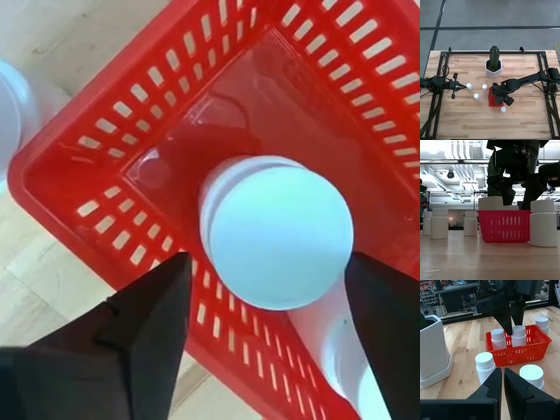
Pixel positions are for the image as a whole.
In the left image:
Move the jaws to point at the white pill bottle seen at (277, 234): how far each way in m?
Slide 0.001 meters left and 0.016 meters up.
